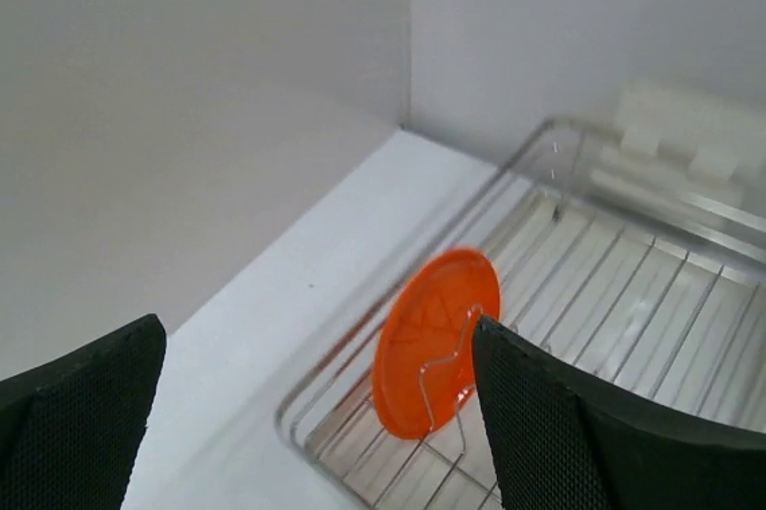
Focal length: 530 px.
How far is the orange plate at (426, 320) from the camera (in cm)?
38.1
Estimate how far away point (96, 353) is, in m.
0.111
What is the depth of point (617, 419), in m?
0.076
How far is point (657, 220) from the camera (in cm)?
50.9
